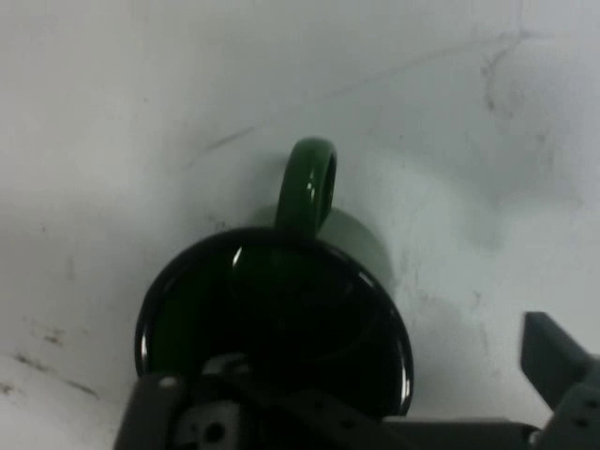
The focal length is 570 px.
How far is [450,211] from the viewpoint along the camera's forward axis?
24.5 cm

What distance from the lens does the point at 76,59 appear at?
10.04 inches

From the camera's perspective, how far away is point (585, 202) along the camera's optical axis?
23.5 cm

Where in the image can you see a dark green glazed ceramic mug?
(281, 310)

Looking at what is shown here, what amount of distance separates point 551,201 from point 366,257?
0.081 meters

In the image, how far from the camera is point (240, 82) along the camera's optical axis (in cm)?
24.5

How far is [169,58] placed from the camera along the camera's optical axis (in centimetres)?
24.8

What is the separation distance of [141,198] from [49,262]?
2.40 inches

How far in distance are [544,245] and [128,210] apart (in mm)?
187

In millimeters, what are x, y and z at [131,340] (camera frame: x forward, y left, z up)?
(287, 85, -59)

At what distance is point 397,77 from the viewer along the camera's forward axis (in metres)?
0.234

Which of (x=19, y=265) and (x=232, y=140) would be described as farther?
(x=19, y=265)

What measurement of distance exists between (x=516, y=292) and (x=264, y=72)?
14.5cm

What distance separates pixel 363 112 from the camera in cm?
24.0

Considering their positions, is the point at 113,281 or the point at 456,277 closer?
the point at 456,277

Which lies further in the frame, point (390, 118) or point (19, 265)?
point (19, 265)

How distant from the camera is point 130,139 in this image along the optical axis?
0.260 meters

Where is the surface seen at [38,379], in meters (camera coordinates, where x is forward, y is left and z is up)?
(0.302, 0.138, -0.082)
